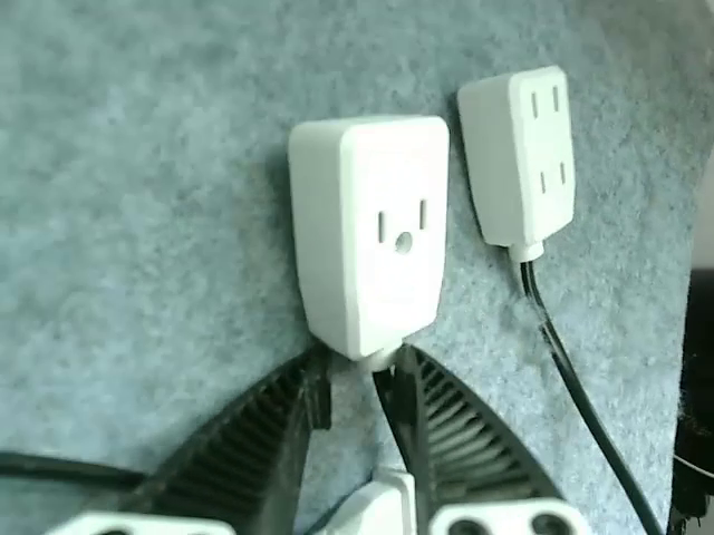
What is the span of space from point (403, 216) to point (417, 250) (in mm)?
11

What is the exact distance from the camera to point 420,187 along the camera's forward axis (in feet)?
0.404

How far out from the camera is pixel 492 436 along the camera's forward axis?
9.6 centimetres

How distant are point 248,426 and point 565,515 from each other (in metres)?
0.058

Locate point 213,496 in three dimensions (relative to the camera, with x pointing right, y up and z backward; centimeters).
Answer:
(-2.6, -3.8, -8.4)

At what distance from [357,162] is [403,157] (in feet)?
0.047

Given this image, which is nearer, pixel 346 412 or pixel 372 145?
pixel 372 145

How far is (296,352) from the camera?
0.444ft

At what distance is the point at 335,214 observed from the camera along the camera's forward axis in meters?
0.113

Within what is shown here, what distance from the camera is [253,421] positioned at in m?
0.100

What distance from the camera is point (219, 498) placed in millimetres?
84

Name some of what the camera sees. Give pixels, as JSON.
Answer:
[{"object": "thin black cord", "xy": [570, 380]}]

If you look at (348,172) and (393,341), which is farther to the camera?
(393,341)

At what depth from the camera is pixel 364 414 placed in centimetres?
15.0

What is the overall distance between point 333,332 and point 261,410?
30 millimetres

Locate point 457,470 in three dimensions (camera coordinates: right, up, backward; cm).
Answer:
(1.6, -3.5, -8.8)

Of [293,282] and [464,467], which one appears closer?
[464,467]

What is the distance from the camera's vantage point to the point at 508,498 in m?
0.084
